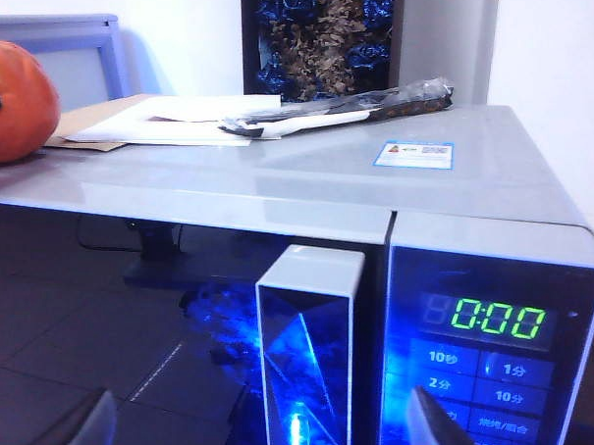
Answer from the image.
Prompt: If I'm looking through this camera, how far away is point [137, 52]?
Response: 82.5 centimetres.

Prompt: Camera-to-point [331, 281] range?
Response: 16.2 centimetres.

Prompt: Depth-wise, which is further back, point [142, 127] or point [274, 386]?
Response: Point [142, 127].

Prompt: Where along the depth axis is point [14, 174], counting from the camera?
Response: 27.3 centimetres.

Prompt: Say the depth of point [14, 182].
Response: 25.9 centimetres.

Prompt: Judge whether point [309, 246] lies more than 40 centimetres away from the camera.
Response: No.

